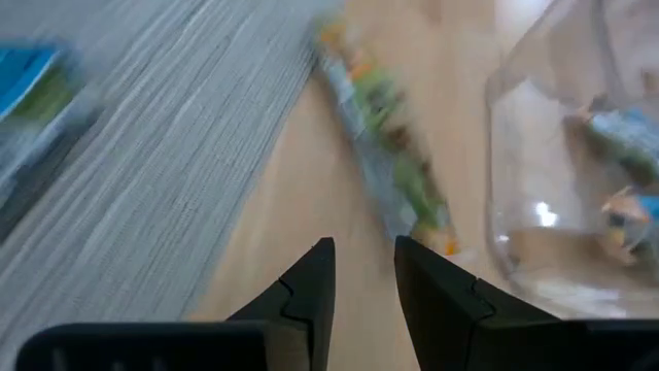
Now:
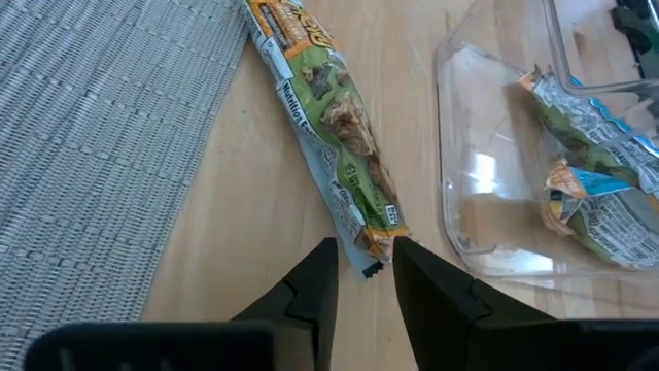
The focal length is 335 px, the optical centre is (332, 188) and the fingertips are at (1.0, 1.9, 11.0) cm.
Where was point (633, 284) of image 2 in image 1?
out of view
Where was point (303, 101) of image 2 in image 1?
[362, 113]
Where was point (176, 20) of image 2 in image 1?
[257, 49]
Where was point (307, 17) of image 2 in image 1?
[370, 45]
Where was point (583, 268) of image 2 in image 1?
[653, 299]
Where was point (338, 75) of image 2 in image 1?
[395, 93]
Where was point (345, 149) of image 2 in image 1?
[400, 155]
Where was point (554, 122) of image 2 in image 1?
[616, 153]
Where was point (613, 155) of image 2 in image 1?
out of view
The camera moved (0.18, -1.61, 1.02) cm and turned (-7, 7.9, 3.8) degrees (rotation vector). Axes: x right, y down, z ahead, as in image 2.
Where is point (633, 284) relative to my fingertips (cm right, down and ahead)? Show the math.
In image 1: out of view, so can't triangulate
Depth by eye ≈ 20.6 cm
Right of the camera ≈ 18.8 cm
Down from the camera ≈ 6.0 cm
From the fingertips = (right, down, depth) − fingertips = (18.8, 6.0, 20.6) − (1.0, 1.9, 11.0) = (17.8, 4.1, 9.6) cm
Would closing now pinch that exact spot? no
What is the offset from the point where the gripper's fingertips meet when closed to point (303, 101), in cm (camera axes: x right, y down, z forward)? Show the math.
In image 1: (362, 113)
Lens distortion: small
Without the rotation = (362, 113) rotated by (7, -7.9, -3.8) degrees = (309, 68)
Parallax in y = 68 − 101 = -33 px
Pixels from centre = 68 − 188 = -120 px
Depth = (focal length × move down − pixels from centre × move ahead) ÷ parallax = (335 × (-1.61) − (-120) × 1.02) ÷ (-33) = (-539.35 − (-122.4)) ÷ (-33) = -416.95 ÷ (-33) = 12.6 cm
Right of the camera = (x − centre x) × depth ÷ focal length = (303 − 332) × 12.6 ÷ 335 = -1.1 cm
Down from the camera = (y − centre y) × depth ÷ focal length = (101 − 188) × 12.6 ÷ 335 = -3.3 cm
From the fingertips = (right, down, depth) − fingertips = (-1.1, -3.3, 12.6) − (1.0, 1.9, 11.0) = (-2.1, -5.2, 1.6) cm
Would closing now pinch that exact spot? no
